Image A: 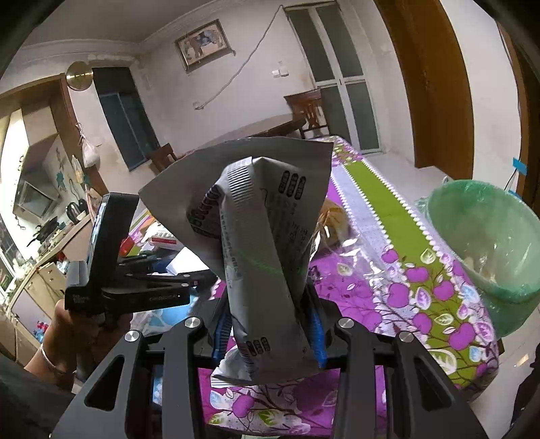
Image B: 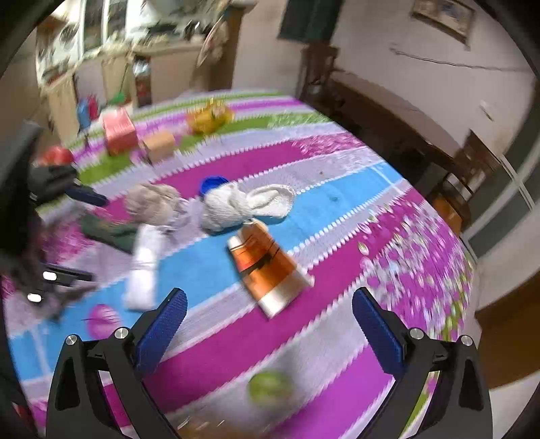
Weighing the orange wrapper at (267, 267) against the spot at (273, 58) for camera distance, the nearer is the orange wrapper at (267, 267).
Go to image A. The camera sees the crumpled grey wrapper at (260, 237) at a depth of 7.7 centimeters.
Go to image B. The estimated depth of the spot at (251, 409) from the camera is 13.6 centimeters.
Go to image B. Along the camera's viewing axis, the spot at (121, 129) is 27.7 centimeters out.
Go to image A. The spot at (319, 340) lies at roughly 6.8 centimeters from the camera.
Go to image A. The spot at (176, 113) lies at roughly 218.0 centimeters from the camera.
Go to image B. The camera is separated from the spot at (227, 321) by 18.2 centimeters.
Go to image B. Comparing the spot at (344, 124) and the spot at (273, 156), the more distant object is the spot at (344, 124).
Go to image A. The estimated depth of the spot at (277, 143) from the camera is 8.4 centimeters.
